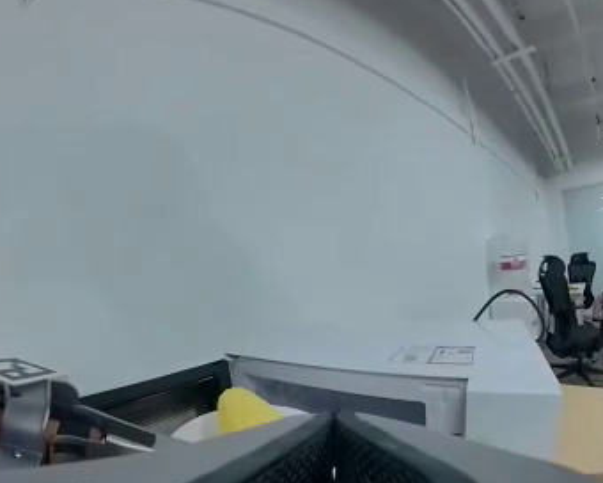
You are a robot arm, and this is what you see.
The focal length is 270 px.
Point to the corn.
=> column 243, row 409
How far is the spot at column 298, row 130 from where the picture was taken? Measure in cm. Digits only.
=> 89.5
